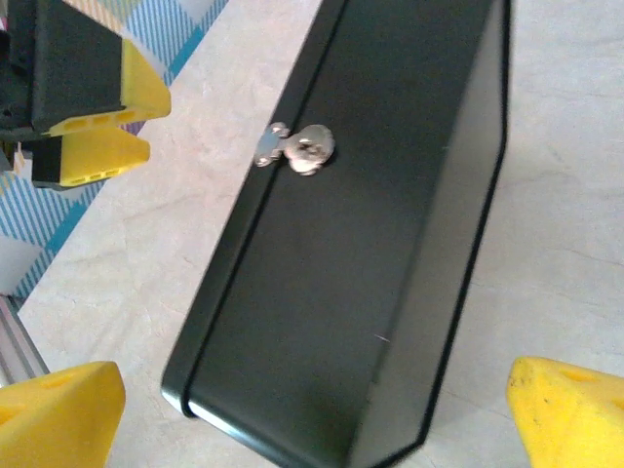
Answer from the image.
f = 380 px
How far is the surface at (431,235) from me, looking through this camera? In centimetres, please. 15.2 cm
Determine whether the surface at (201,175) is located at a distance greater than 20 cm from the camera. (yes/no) yes
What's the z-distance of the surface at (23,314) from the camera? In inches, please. 21.2 in
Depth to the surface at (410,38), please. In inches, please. 6.7 in
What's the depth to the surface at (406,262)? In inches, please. 5.4 in
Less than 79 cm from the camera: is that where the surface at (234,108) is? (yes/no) yes
